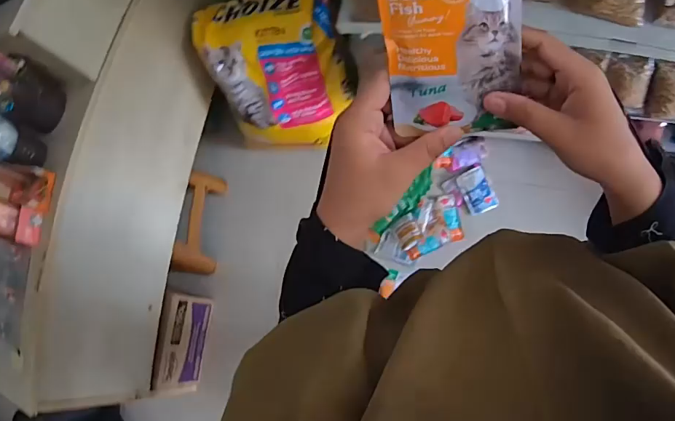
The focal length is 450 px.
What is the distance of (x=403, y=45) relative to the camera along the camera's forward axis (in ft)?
0.91

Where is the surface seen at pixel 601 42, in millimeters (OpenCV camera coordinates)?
(488, -317, 696)

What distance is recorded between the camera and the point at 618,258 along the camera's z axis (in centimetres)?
29.9

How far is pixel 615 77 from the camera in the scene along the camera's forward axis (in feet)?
2.78

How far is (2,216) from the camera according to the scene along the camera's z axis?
0.78m

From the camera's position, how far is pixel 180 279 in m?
1.30

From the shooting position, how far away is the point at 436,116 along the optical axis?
30.8cm

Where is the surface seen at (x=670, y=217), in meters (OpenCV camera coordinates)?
(0.240, 0.007, 0.262)

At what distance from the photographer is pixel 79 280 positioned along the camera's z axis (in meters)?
0.95

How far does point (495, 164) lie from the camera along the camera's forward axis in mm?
1303

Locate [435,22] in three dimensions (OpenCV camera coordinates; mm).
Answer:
(60, -119, 263)

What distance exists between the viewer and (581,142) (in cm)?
26.4
